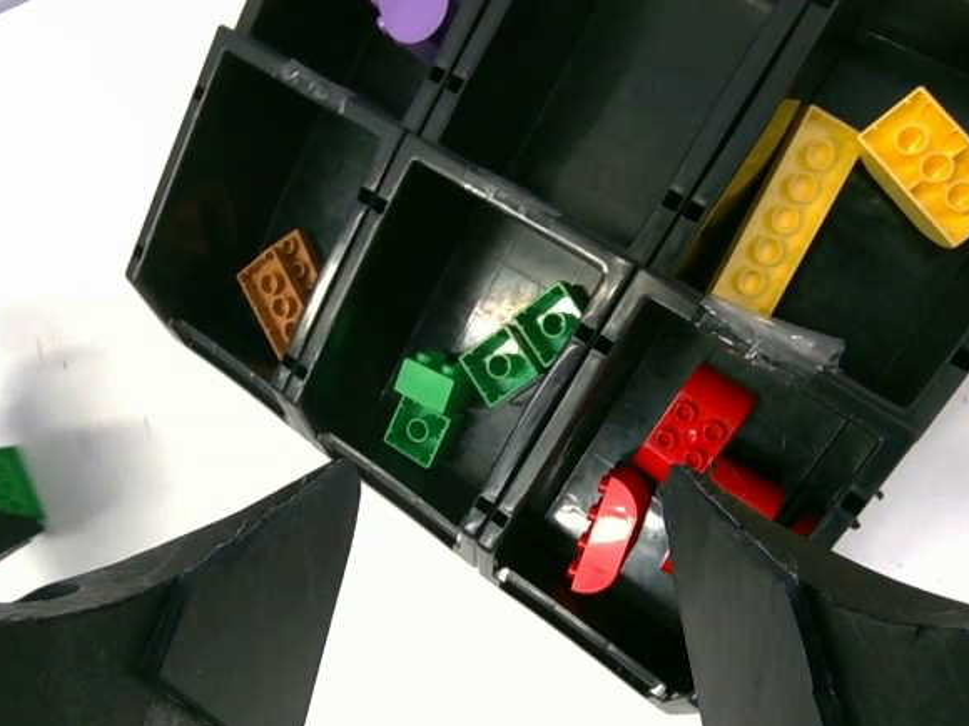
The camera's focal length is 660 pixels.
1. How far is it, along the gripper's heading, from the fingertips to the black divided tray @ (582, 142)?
24.4 cm along the approach axis.
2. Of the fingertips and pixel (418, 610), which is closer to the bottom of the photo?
Pixel (418, 610) is closer to the bottom edge than the fingertips.
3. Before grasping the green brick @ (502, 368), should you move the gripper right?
no
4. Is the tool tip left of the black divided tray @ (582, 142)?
yes
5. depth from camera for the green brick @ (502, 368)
The depth is 35.0 cm.
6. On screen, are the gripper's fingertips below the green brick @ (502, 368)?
Yes.
